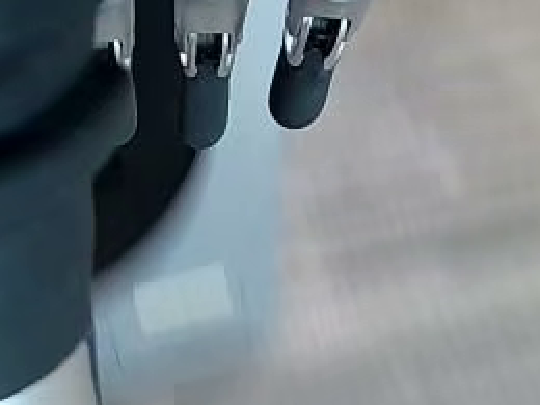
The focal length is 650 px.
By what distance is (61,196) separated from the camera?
5.8 cm

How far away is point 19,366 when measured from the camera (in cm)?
6.1

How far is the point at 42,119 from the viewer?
5.5 centimetres

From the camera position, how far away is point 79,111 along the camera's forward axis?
0.197 ft

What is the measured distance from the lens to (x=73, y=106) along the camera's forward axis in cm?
5.9
